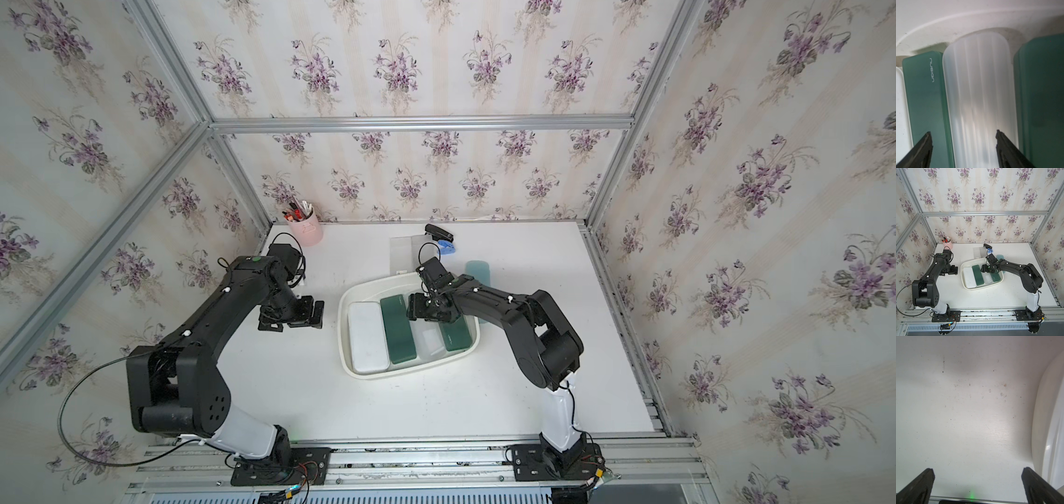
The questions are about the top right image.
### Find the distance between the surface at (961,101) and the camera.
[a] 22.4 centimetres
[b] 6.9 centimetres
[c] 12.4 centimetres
c

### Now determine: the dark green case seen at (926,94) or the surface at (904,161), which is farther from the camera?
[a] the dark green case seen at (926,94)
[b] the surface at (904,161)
a

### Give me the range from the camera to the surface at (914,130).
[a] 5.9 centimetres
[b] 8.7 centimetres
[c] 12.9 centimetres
c

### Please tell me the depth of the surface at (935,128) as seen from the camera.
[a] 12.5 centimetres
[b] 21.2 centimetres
a

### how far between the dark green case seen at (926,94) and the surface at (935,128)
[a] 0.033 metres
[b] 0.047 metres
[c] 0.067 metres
b

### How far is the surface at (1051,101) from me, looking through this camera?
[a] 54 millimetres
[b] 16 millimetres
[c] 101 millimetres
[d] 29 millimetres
c

